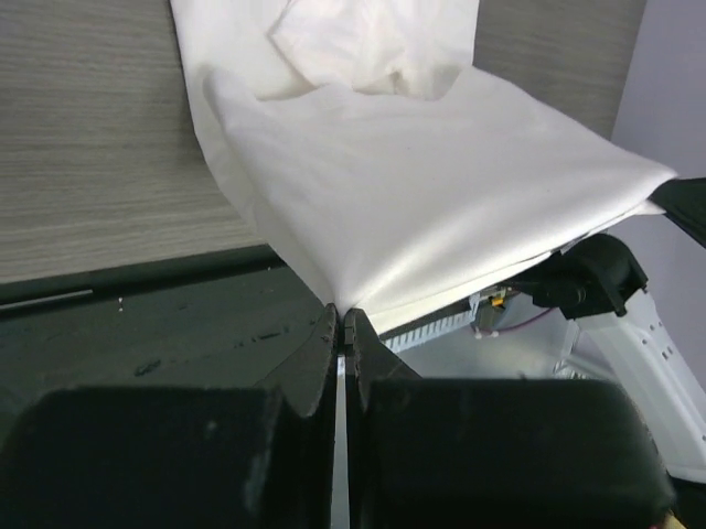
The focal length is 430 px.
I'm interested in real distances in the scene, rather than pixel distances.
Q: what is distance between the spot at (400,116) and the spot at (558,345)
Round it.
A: 0.60 m
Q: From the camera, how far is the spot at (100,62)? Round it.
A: 0.23 m
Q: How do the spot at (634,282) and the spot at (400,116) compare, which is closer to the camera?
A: the spot at (400,116)
